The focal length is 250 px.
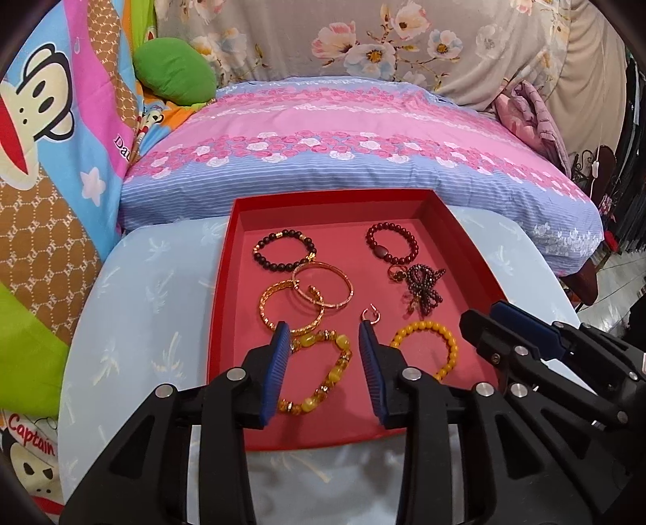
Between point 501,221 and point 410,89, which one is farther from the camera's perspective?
point 410,89

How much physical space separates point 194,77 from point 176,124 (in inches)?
9.28

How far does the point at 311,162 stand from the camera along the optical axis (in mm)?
348

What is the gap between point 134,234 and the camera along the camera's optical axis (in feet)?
0.98

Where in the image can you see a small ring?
[371,314]

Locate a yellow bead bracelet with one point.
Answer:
(430, 343)

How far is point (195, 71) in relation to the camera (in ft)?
1.79

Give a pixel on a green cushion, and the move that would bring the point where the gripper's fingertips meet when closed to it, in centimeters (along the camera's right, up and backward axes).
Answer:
(173, 74), offset (-44.8, 59.7, -35.0)

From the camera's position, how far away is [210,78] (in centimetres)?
62.2

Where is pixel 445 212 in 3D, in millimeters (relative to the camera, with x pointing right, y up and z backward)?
(143, 59, -263)

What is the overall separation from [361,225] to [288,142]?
21.9 centimetres

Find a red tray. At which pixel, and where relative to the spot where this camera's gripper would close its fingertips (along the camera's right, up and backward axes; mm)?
(226, 282), offset (-85, 17, -75)

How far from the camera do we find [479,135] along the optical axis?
0.57 meters

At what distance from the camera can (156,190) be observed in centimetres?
32.0

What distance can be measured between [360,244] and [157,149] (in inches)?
18.67

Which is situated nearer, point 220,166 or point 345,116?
point 220,166

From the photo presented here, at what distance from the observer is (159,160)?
1.215ft

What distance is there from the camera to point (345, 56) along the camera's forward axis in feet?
2.50

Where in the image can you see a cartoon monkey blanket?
[48,121]

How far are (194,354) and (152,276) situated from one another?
124 millimetres

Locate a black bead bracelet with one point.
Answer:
(282, 250)

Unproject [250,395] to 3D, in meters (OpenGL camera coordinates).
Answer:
(-0.024, -0.043, -0.070)
